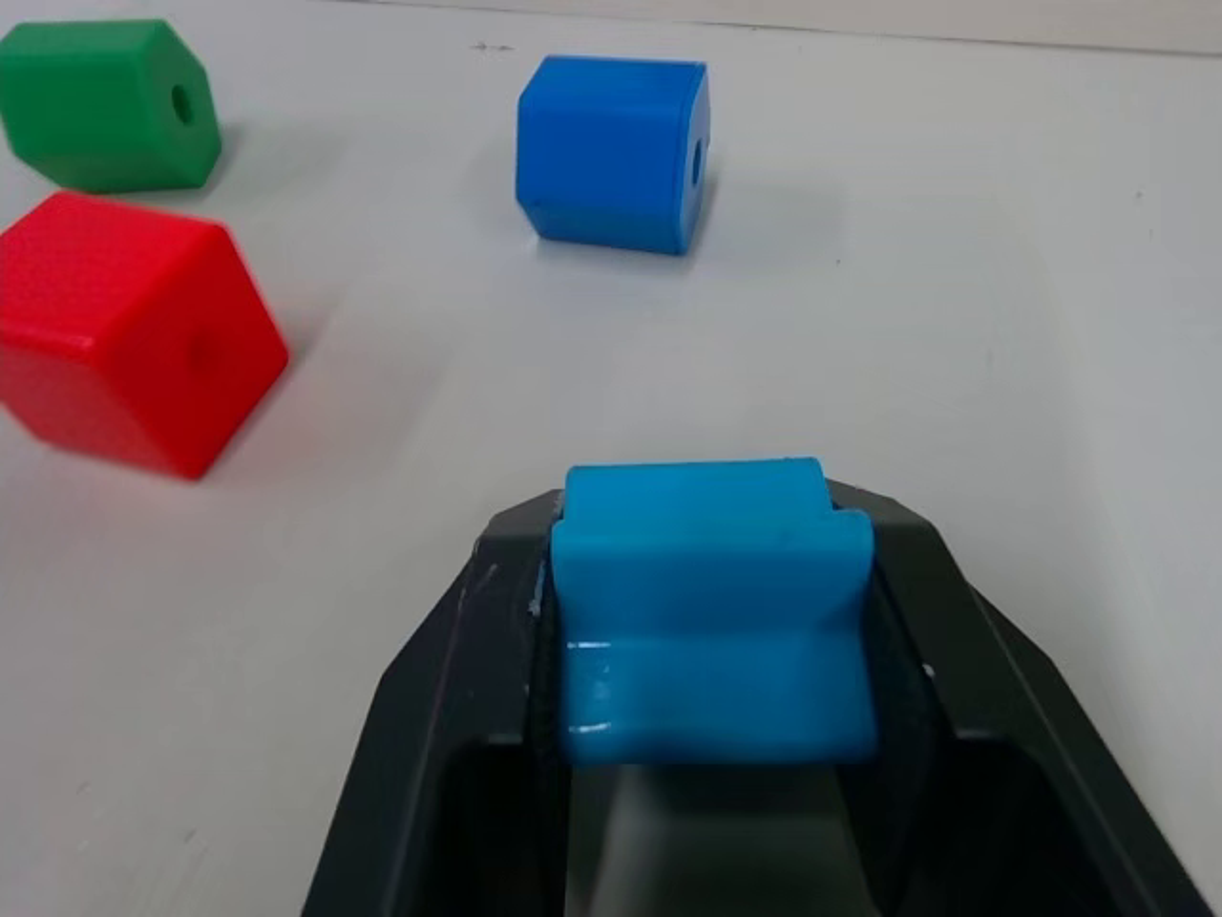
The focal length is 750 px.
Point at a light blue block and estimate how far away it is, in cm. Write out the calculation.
Pixel: (713, 575)
Opposite edges: (562, 613), (862, 610)
Size in pixels = sqrt((862 - 562)**2 + (613 - 610)**2) = 300 px
True size ~ 2.8 cm
Distance from the camera = focal length * true size / size in pixels = 750 * 2.8 / 300 = 7.0 cm
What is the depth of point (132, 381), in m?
0.105
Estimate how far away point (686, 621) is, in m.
0.072
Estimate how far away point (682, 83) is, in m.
0.137
